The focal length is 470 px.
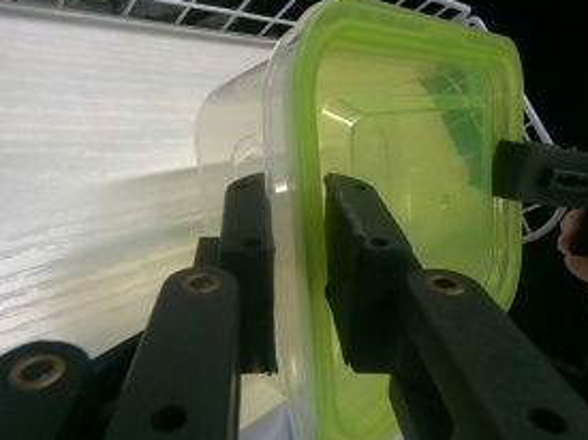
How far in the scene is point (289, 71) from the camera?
0.104m

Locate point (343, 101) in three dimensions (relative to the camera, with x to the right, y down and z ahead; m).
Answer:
(0.018, -0.044, 0.173)

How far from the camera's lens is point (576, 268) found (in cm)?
25.3

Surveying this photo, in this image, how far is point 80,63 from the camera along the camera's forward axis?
0.514ft

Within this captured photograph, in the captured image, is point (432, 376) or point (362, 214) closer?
point (432, 376)

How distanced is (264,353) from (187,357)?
0.101 ft

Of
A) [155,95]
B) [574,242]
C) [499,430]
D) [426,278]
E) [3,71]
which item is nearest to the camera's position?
[499,430]

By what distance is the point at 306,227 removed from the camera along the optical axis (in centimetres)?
10.3

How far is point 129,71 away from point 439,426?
15.6 centimetres

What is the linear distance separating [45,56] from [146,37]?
45 millimetres

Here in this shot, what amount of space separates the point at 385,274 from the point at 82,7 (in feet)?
0.501

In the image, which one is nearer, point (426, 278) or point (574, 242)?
point (426, 278)

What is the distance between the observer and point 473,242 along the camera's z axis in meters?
0.215

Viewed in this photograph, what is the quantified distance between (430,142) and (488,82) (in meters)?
0.036

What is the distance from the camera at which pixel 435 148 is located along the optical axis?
0.198m

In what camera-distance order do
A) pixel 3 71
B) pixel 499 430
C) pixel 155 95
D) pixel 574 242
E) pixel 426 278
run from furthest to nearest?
pixel 574 242 → pixel 155 95 → pixel 3 71 → pixel 426 278 → pixel 499 430

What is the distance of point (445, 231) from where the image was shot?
20.9cm

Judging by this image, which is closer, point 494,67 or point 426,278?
point 426,278

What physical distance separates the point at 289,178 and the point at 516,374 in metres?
0.061

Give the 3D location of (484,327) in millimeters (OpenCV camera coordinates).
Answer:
(27, 16, 69)

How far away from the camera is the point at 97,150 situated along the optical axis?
15.1 cm

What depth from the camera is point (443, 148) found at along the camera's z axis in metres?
0.199

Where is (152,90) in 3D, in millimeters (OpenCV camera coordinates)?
(-54, -49, 175)
